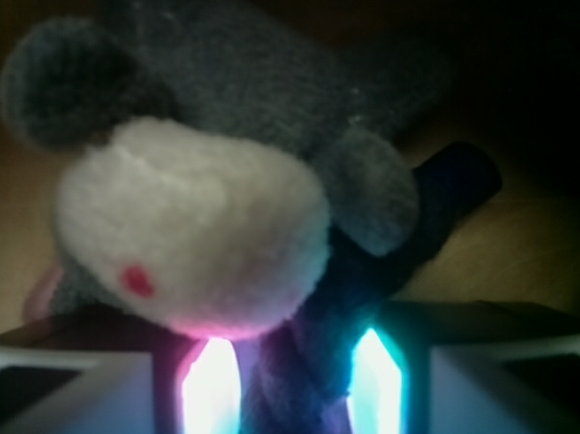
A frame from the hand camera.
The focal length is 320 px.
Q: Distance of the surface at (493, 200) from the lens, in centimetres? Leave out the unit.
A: 6.3
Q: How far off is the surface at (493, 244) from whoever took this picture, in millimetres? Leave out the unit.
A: 63
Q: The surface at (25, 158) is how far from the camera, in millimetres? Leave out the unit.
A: 61
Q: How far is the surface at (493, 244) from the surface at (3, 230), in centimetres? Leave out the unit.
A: 10.2
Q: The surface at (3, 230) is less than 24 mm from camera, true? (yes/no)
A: no
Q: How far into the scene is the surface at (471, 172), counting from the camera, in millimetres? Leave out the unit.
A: 62
